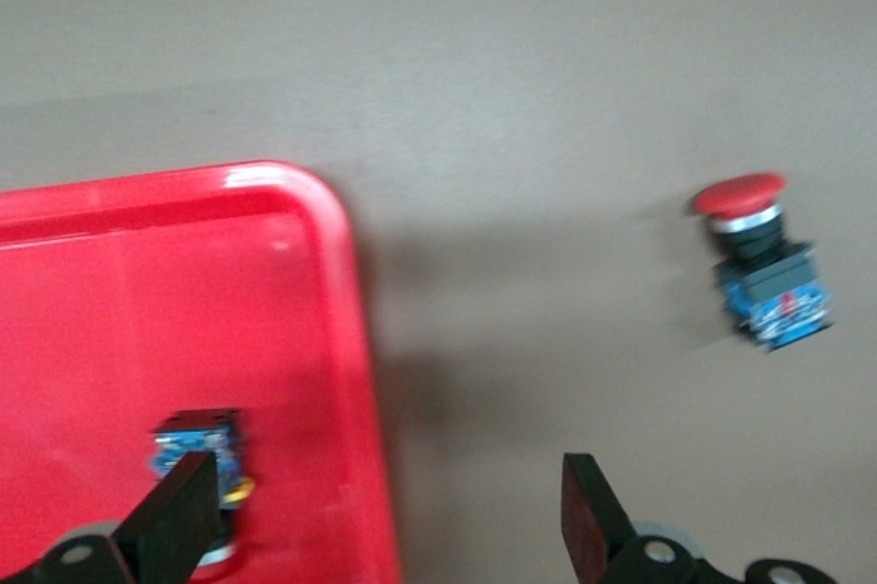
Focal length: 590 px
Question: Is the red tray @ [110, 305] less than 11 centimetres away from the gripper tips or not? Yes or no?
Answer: No

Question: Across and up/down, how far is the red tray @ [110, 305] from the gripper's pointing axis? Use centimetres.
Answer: 14.7 centimetres to the left, 2.1 centimetres up

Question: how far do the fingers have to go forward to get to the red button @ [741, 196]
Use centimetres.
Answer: ~10.4 centimetres

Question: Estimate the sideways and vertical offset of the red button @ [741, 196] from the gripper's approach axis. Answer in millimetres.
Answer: 151 millimetres to the right, 75 millimetres up

